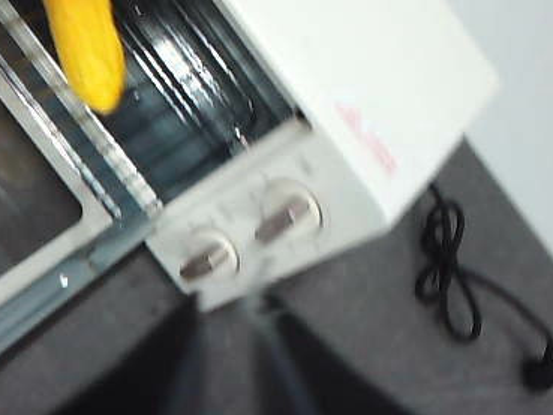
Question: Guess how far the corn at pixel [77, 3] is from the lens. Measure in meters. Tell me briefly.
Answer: The z-distance from the camera to the corn at pixel [77, 3] is 0.382 m.

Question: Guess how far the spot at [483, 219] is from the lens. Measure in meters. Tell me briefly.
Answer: The z-distance from the camera to the spot at [483, 219] is 0.815 m.

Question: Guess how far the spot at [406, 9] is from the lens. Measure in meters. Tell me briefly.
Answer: The z-distance from the camera to the spot at [406, 9] is 0.438 m.

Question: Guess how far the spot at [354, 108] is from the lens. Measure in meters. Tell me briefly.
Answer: The z-distance from the camera to the spot at [354, 108] is 0.360 m.

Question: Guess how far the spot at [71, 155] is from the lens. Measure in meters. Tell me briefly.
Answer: The z-distance from the camera to the spot at [71, 155] is 0.448 m.

